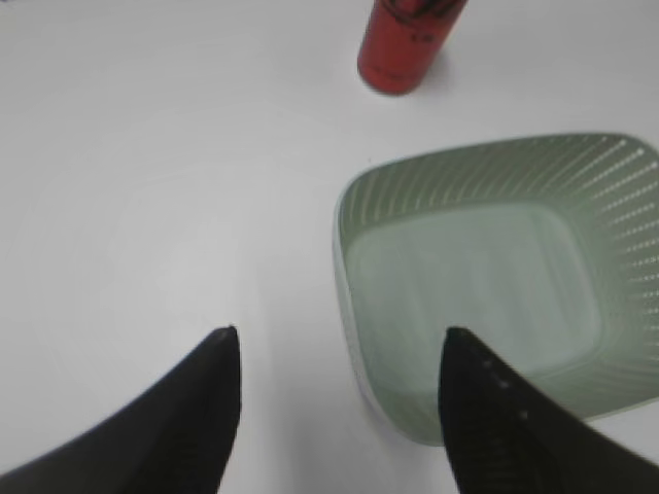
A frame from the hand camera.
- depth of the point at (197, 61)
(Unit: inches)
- 14.1 inches.
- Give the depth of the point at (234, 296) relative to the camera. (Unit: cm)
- 31.6 centimeters.
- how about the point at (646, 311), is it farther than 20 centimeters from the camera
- Yes.
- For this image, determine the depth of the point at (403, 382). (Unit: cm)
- 31.0 centimeters.
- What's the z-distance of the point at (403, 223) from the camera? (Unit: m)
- 0.339 meters.
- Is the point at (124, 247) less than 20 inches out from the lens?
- Yes.
